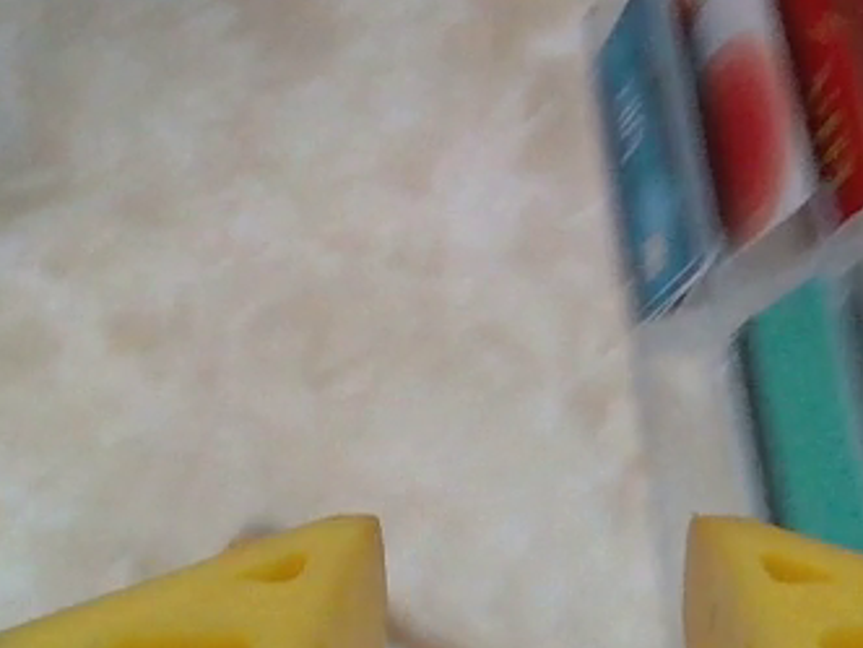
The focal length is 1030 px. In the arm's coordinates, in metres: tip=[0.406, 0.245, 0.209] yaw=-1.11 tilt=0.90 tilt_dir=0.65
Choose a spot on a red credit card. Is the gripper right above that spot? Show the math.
Red credit card: at (861, 71)
Going straight down, the gripper lands at: (704, 618)
Offset right in the picture ≈ 0.049 m
Offset up in the picture ≈ 0.110 m
Picture right, in the arm's axes = (cos(yaw), sin(yaw)) = (cos(-1.11), sin(-1.11)) = (0.445, -0.896)
Picture up, in the arm's axes = (-sin(yaw), cos(yaw)) = (0.896, 0.445)
Move = offset right · picture right + offset up · picture up = 0.049 · (0.445, -0.896) + 0.110 · (0.896, 0.445) = (0.120, 0.005) m
Target = tip + move = (0.406, 0.245) + (0.120, 0.005) = (0.526, 0.250) m
Length of the move = √(0.120² + 0.005²) = 0.120 m
Lined up (within 0.02 m)? 0.120 ≥ 0.02, so no
